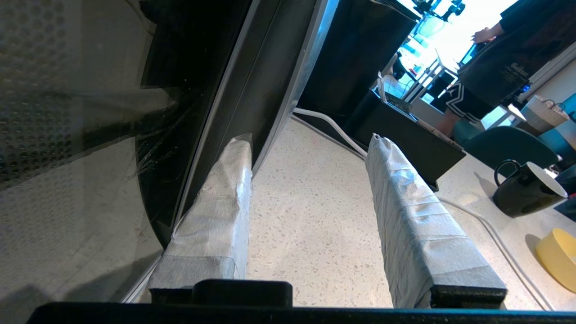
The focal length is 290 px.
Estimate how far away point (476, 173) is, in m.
0.665
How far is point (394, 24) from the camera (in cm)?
40.1
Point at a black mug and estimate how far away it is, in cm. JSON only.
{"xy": [526, 189], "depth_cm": 56.1}
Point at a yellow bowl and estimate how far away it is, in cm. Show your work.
Location: (558, 256)
Endpoints: (555, 228), (555, 280)
Size in pixels = 280 - 228 = 52 px
True size: about 9.5 cm
Distance = focal length * true size / size in pixels = 290 * 9.5 / 52 = 53.0 cm
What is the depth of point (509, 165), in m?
0.633
